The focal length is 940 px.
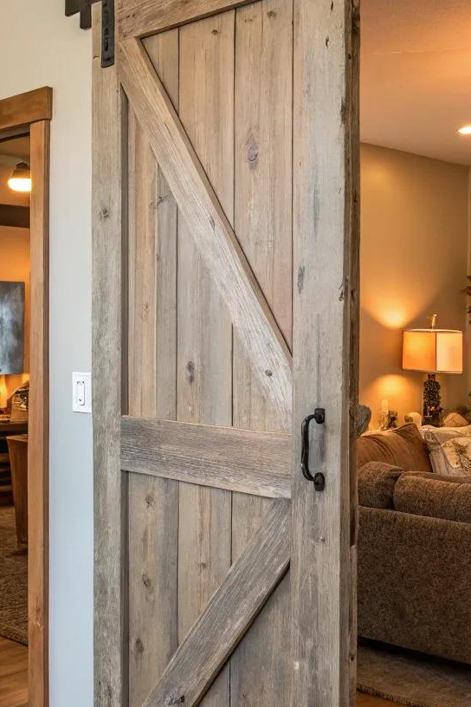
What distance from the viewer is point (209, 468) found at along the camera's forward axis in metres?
2.29

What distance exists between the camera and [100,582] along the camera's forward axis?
258cm

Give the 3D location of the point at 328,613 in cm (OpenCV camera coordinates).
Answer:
(20, 56, 201)

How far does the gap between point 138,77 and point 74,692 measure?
5.83ft

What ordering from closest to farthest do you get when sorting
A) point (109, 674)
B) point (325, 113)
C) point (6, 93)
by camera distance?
point (325, 113), point (109, 674), point (6, 93)

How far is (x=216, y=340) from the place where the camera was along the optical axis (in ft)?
7.52

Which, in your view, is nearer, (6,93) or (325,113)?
(325,113)

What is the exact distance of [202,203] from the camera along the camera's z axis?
7.57 feet

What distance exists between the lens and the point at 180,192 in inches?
93.1

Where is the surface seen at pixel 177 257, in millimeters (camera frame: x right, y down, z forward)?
(-145, -241, 2386)

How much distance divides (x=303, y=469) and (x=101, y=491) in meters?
0.78

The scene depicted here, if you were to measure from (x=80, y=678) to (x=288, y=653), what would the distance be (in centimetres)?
92

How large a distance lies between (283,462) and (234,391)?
23 centimetres

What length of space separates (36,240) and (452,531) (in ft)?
6.68

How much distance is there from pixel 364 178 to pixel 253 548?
4.76 metres

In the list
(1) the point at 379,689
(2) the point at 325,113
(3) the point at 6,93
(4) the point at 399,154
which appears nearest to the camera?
(2) the point at 325,113

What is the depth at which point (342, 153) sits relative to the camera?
199cm

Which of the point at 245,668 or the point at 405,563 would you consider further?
the point at 405,563

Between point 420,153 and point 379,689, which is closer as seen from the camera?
point 379,689

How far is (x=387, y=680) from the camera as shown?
379 cm

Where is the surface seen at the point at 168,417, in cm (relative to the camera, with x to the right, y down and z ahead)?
(-17, 16, 241)

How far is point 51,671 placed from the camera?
9.45 ft

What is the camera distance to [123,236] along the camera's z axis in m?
2.52
